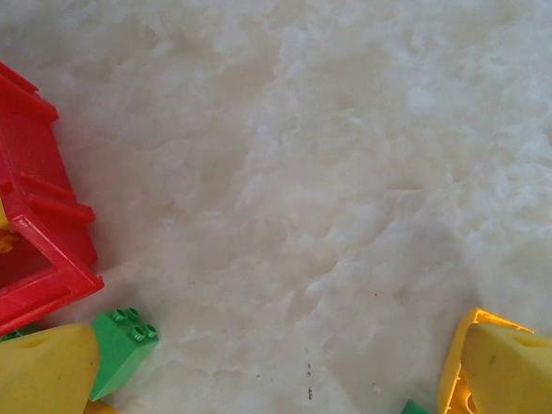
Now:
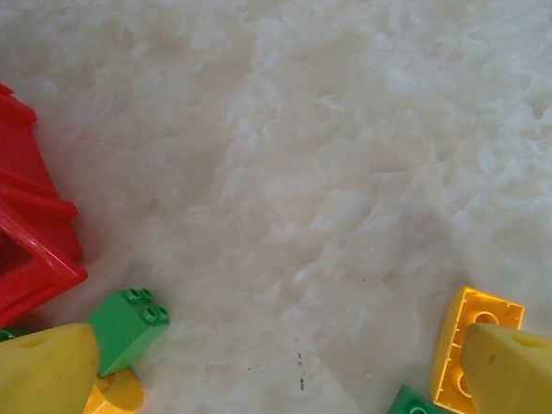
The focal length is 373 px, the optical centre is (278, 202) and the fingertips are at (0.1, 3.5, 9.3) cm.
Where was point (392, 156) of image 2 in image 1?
[410, 174]
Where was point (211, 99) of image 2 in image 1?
[231, 104]
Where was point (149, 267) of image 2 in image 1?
[162, 268]
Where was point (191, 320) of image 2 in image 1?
[202, 325]
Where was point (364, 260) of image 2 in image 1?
[377, 274]
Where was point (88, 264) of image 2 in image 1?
[103, 270]
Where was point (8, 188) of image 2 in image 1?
[34, 195]
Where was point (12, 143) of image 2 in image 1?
[32, 140]
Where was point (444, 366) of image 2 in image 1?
[453, 385]
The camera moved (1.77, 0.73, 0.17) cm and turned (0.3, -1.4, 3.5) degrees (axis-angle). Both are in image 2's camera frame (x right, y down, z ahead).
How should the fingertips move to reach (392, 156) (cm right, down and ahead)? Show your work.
Same point in image 1: (410, 174)
Lens distortion: small
With the camera's turn undone = (410, 174) rotated by (-0.3, 1.4, -3.5) degrees = (418, 167)
Parallax in x = 418 - 392 = 26 px
Pixels from centre = 418 - 278 = 140 px
Depth = (focal length * move right - pixels from centre * move ahead) / parallax = (373 * 1.77 - 140 * 0.17) / 26 = (660.21 - 23.8) / 26 = 636.41 / 26 = 24.5 cm
Right of the camera = (x - centre x) * depth / focal length = (392 - 278) * 24.5 / 373 = 7.5 cm
Down from the camera = (y - centre y) * depth / focal length = (156 - 202) * 24.5 / 373 = -3.0 cm
Offset = (right, down, depth) - fingertips = (7.5, -3.0, 24.5) - (0.1, 3.5, 9.3) = (7.4, -6.5, 15.2) cm
If I closed now, would that point be between the fingertips? no
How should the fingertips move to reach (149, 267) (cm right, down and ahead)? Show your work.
Same point in image 1: (162, 268)
Lens distortion: small
With the camera's turn undone = (162, 268) rotated by (-0.3, 1.4, -3.5) degrees = (176, 276)
Parallax in x = 176 - 149 = 27 px
Pixels from centre = 176 - 278 = -102 px
Depth = (focal length * move right - pixels from centre * move ahead) / parallax = (373 * 1.77 - (-102) * 0.17) / 27 = (660.21 - (-17.34)) / 27 = 677.55 / 27 = 25.1 cm
Right of the camera = (x - centre x) * depth / focal length = (149 - 278) * 25.1 / 373 = -8.7 cm
Down from the camera = (y - centre y) * depth / focal length = (267 - 202) * 25.1 / 373 = 4.4 cm
Offset = (right, down, depth) - fingertips = (-8.7, 4.4, 25.1) - (0.1, 3.5, 9.3) = (-8.8, 0.9, 15.8) cm
If I closed now, would that point be between the fingertips? no
